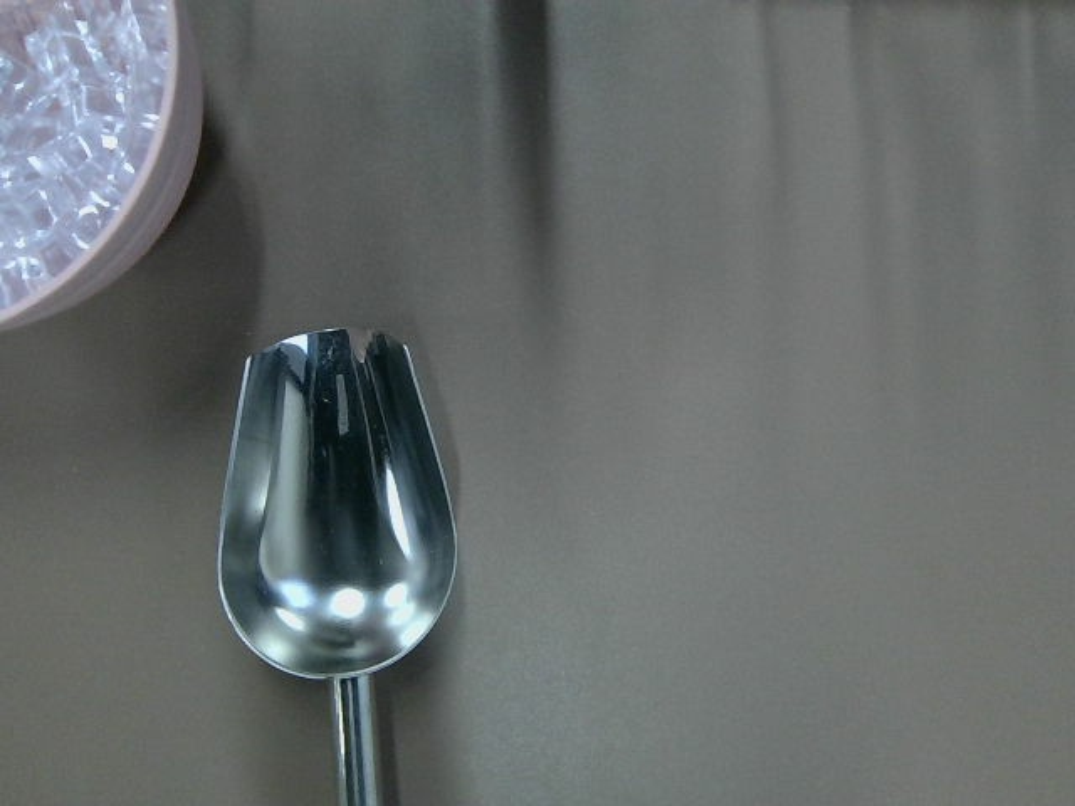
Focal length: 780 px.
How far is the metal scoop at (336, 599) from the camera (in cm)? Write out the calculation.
Actual span ≈ 18.1 cm
Edge pixels: (336, 329), (336, 754)
Span in pixels = 754 − 329 = 425 px
Depth = focal length × actual span / span in pixels = 780 × 18.1 / 425 = 33.2 cm
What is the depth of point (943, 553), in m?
0.370
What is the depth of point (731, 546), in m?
0.367
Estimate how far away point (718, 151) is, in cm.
36.5
